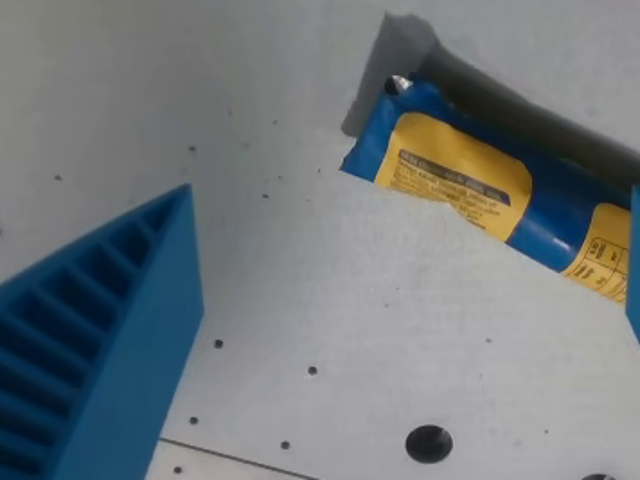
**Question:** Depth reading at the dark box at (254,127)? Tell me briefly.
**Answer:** I can't answer that: there isn't a dark box in the photo.

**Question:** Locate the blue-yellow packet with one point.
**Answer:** (486,184)

